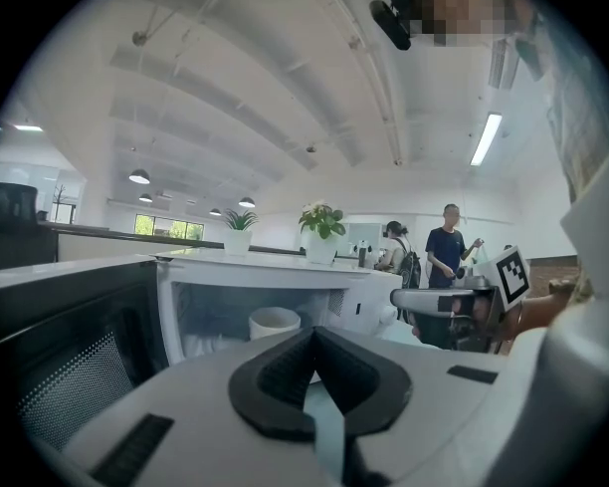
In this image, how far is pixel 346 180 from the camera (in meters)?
3.852

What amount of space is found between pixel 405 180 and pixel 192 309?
14.004 ft

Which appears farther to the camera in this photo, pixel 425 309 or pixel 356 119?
pixel 356 119

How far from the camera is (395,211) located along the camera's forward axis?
3.214 m

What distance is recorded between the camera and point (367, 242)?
3.677 metres

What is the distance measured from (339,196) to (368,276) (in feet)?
13.068

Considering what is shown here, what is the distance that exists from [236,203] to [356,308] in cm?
582.2

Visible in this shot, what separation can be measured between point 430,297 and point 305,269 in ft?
0.560

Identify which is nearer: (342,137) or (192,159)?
(342,137)

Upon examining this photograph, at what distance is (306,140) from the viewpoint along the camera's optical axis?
3.146 m

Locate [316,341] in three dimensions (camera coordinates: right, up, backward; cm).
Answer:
(0.8, -6.8, -9.3)

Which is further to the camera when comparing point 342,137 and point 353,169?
point 353,169

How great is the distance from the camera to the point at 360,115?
85.10 inches

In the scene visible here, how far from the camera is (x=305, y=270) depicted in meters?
0.225

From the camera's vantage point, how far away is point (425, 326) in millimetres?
151

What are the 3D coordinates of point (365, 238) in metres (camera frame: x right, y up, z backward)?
(1.584, 0.136, -3.710)

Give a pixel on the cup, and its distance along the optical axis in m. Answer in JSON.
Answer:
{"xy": [274, 323], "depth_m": 0.295}

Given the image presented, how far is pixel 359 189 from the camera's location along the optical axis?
368.1cm
